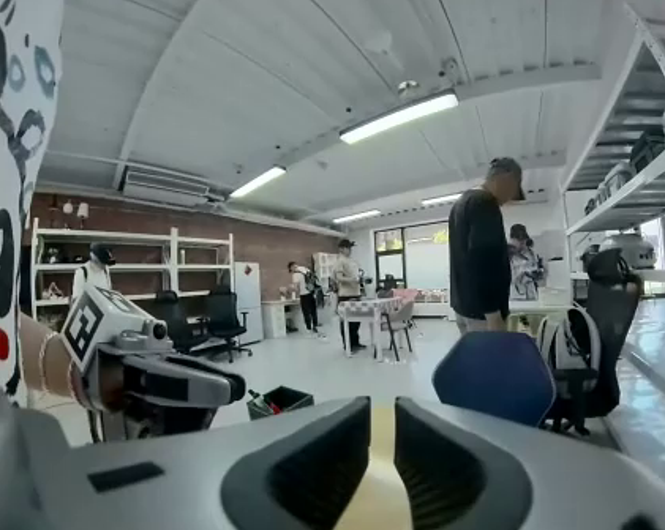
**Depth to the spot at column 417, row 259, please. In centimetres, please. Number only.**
511.3

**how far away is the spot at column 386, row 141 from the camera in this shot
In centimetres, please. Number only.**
304.2

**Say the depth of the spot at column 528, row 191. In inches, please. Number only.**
163.8

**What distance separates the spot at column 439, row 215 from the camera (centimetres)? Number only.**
477.2

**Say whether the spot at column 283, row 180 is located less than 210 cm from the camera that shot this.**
No.

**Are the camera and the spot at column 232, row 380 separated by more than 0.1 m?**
Yes.

